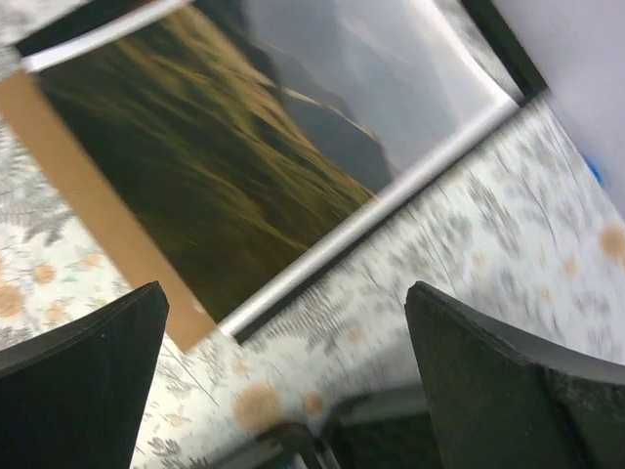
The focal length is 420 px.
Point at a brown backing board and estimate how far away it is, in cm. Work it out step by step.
Location: (17, 98)
Opposite edges: (4, 79), (199, 340)
Span in the image = √((199 - 4)² + (340 - 79)²) = 326 px
Real span ≈ 30.2 cm
Distance from the camera = focal length · real span / span in the image = 420 · 30.2 / 326 = 38.9 cm
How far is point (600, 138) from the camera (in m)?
0.469
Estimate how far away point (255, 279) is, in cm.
39.5
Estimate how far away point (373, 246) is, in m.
0.442
